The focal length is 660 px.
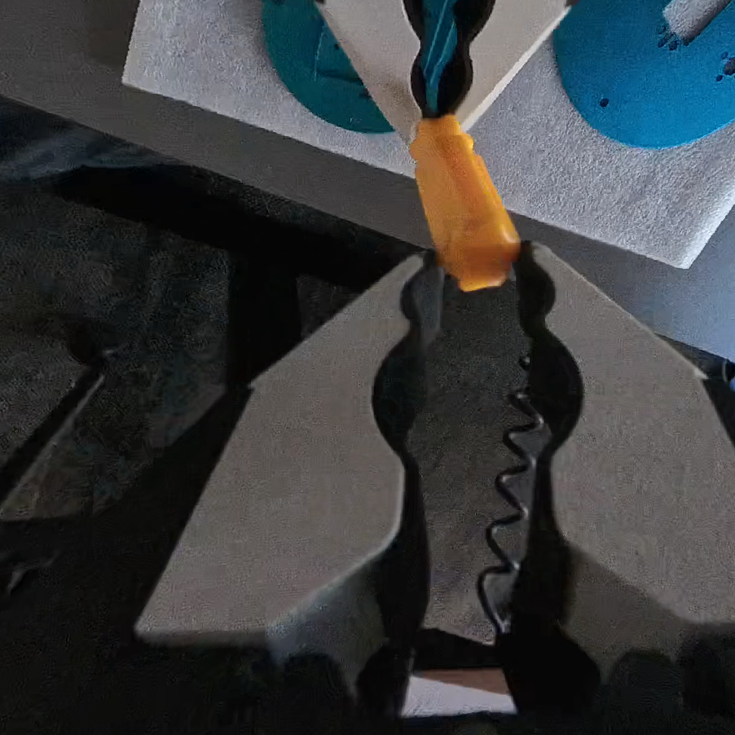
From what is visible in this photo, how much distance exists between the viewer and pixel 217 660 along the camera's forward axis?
0.222 ft

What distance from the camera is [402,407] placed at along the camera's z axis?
10.9 cm

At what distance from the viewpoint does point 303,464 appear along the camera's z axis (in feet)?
0.282

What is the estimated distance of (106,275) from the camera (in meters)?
1.107

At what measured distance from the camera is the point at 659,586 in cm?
6.5

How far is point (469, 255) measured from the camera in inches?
5.04

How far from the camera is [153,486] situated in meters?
0.087
